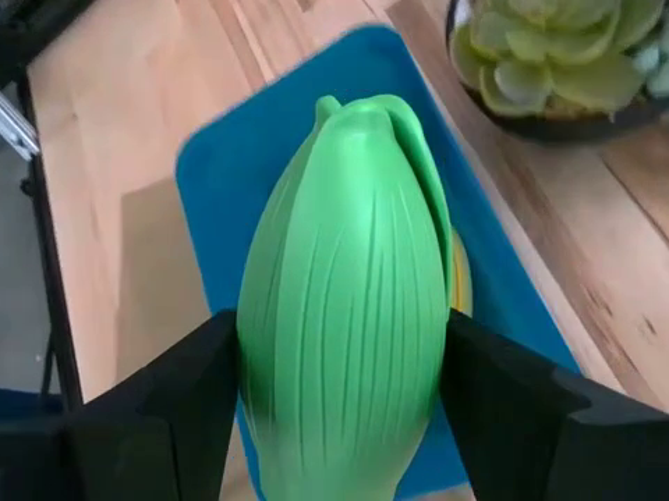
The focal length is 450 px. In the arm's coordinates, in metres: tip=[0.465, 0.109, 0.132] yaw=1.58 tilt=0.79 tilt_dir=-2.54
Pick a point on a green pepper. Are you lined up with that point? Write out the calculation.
Green pepper: pixel (346, 292)
Where the gripper would land, going straight down: (343, 330)
Gap right in the picture: about 0.015 m
Gap up in the picture: about 0.003 m
Picture right, in the arm's axes = (cos(yaw), sin(yaw)) = (cos(1.58), sin(1.58)) = (-0.009, 1.000)
Picture up, in the arm's axes = (-sin(yaw), cos(yaw)) = (-1.000, -0.009)
Move = gap right * picture right + gap up * picture up = 0.015 * (-0.009, 1.000) + 0.003 * (-1.000, -0.009) = (-0.003, 0.015) m
Target = tip + move = (0.465, 0.109) + (-0.003, 0.015) = (0.462, 0.124) m
Length of the move = sqrt((-0.003)^2 + 0.015^2) = 0.015 m
Lined up (within 0.02 m)? 0.015 < 0.02, so yes
